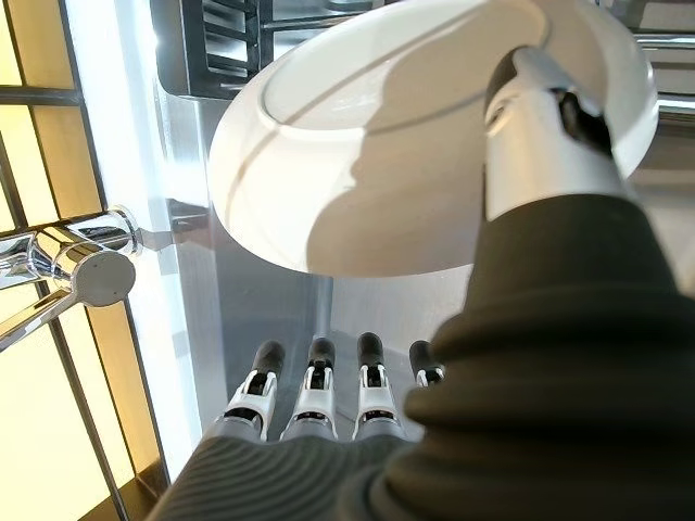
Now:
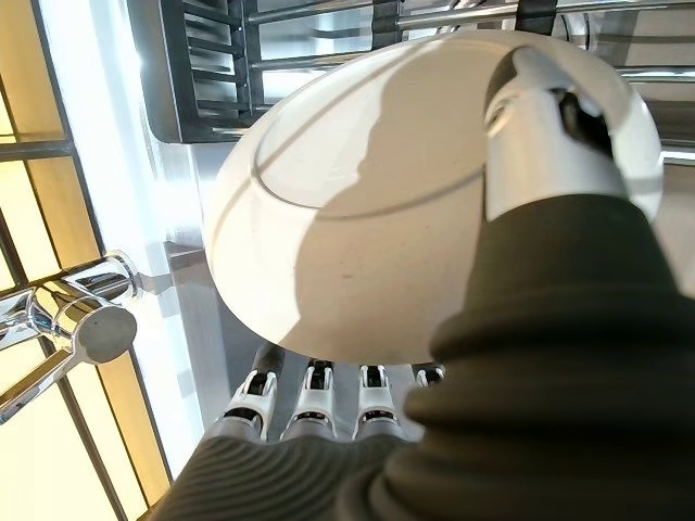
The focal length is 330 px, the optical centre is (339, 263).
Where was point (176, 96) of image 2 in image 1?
[187, 44]
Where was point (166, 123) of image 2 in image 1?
[176, 74]
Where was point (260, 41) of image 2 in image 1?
[273, 3]
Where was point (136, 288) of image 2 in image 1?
[136, 243]
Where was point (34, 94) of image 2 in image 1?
[45, 42]
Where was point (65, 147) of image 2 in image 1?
[74, 96]
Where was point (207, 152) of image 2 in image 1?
[214, 109]
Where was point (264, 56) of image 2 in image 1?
[276, 17]
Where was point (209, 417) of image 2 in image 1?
[200, 380]
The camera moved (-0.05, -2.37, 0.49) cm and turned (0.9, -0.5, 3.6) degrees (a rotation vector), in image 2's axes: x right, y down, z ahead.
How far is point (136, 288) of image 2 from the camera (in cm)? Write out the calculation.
Match in image 1: (136, 243)
Lens distortion: small
With the camera's turn undone = (136, 243) rotated by (-0.9, 0.5, -3.6) degrees = (139, 261)
Parallax in y = 261 - 288 = -27 px
Pixels from centre = 261 - 263 = -2 px
Depth = (focal length * move down - pixels from centre * move ahead) / parallax = (330 * (-2.37) - (-2) * 0.49) / (-27) = (-782.1 - (-0.98)) / (-27) = -781.12 / (-27) = 28.9 cm
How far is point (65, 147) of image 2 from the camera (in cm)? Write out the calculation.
Match in image 1: (74, 96)
Lens distortion: small
With the camera's turn undone = (74, 96) rotated by (-0.9, 0.5, -3.6) degrees = (71, 120)
Parallax in y = 120 - 147 = -27 px
Pixels from centre = 120 - 263 = -143 px
Depth = (focal length * move down - pixels from centre * move ahead) / parallax = (330 * (-2.37) - (-143) * 0.49) / (-27) = (-782.1 - (-70.07)) / (-27) = -712.03 / (-27) = 26.4 cm
